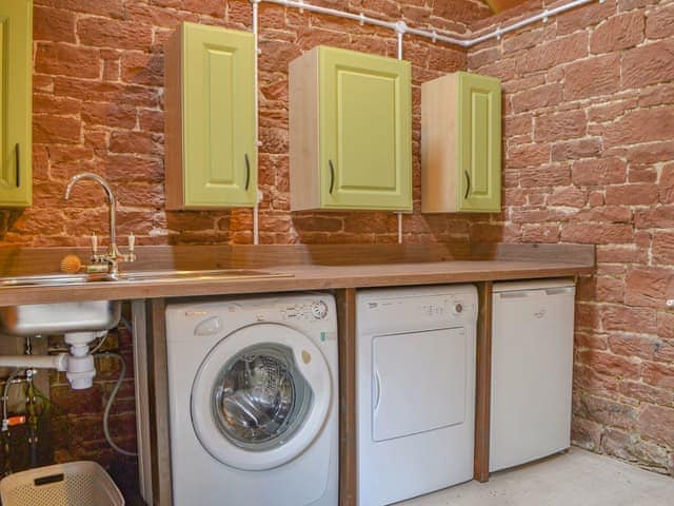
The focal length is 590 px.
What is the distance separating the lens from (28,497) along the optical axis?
84.0 inches

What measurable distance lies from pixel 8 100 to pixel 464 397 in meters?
2.10

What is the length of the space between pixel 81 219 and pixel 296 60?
1.25 metres

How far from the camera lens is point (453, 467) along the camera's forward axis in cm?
254

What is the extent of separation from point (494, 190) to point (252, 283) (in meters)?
1.79

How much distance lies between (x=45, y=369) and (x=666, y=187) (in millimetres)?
2803

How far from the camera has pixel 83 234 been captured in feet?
8.23

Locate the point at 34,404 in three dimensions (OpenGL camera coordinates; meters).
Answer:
(-1.23, -0.61, -2.41)

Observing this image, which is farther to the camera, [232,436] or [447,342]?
[447,342]

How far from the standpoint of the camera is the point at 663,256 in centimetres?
268

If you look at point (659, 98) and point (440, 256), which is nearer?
point (659, 98)

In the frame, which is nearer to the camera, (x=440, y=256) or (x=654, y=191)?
(x=654, y=191)

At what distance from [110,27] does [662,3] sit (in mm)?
2442

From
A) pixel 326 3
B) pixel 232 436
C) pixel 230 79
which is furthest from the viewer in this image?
pixel 326 3

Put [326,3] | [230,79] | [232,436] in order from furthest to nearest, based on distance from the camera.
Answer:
1. [326,3]
2. [230,79]
3. [232,436]

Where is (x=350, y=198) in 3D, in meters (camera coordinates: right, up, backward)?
(0.06, 0.26, -2.81)

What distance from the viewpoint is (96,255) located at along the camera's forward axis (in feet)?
7.79

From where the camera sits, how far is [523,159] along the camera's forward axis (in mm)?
3293

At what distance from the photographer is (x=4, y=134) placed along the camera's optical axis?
207cm

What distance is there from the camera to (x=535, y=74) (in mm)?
3215

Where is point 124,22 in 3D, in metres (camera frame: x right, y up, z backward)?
(-0.92, 1.00, -2.58)

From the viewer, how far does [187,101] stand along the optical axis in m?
2.40

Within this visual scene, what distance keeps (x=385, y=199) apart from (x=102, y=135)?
1322mm
